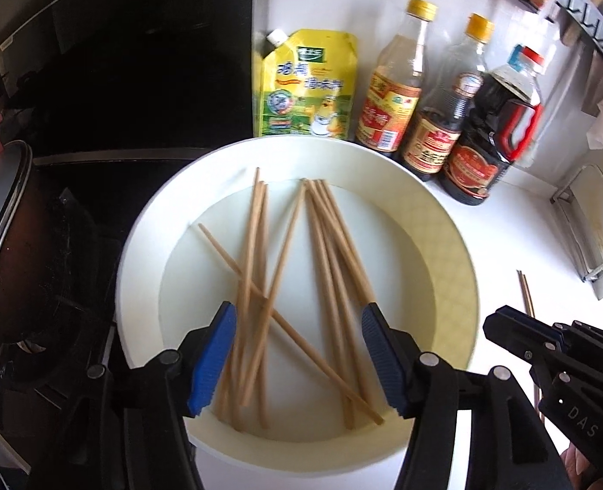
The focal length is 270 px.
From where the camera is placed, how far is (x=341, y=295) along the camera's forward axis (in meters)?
0.229

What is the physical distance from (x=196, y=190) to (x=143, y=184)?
0.448 feet

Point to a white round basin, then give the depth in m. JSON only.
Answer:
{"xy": [145, 252], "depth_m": 0.194}

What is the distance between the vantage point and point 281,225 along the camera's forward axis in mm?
265

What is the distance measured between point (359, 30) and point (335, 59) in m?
0.054

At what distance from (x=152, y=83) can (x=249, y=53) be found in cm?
13.2

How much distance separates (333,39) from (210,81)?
0.167m

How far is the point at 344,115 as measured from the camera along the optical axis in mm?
337

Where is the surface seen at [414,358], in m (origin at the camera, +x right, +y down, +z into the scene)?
(0.037, 0.038, 0.076)

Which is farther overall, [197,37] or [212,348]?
[197,37]

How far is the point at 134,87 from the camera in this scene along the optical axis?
0.801 ft

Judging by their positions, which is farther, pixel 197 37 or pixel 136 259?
pixel 197 37

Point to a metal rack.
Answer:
(593,227)

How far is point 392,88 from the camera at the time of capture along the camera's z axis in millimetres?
252

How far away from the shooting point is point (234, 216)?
0.264 m

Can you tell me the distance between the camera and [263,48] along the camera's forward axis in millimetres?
269

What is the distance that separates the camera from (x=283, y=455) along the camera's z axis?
0.131 metres

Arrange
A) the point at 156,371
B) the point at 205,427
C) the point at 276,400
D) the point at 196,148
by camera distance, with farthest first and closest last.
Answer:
the point at 196,148, the point at 276,400, the point at 205,427, the point at 156,371

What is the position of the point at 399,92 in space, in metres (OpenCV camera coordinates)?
(0.114, -0.176, 0.254)
